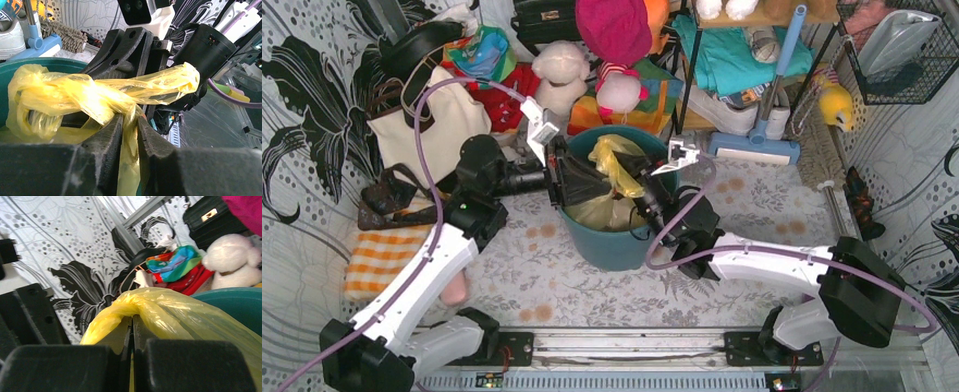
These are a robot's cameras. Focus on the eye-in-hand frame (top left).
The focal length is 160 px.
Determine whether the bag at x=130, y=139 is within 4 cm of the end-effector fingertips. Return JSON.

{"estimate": true}

